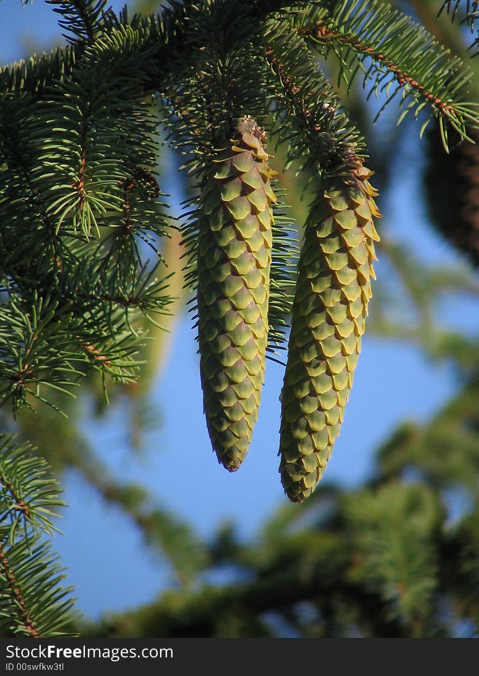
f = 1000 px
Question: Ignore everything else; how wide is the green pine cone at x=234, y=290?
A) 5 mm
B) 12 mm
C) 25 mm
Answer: C

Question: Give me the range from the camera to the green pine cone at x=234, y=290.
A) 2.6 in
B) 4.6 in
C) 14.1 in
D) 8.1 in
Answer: C

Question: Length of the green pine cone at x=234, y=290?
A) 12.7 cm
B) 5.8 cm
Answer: A

